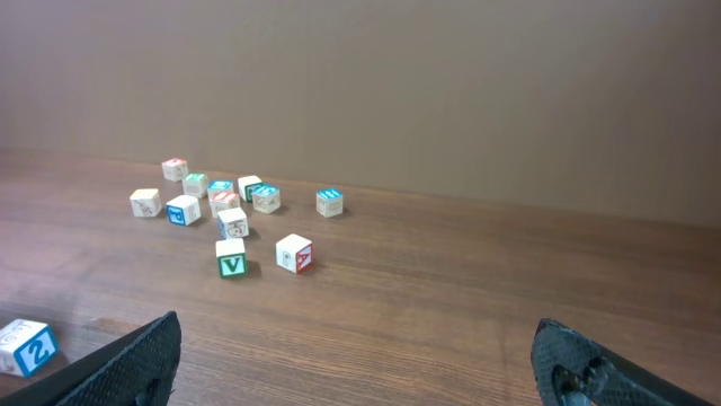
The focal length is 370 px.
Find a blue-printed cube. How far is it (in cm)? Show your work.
Location: (28, 344)
Edge pixels: (29, 320), (29, 376)
Span in the image = 376 - 320 = 56 px
Real span ≈ 4.1 cm
Distance = focal length * real span / span in the image = 370 * 4.1 / 56 = 27.1 cm
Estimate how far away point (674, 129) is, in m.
0.497
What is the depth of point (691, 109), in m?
0.484
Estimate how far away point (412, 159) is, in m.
0.592
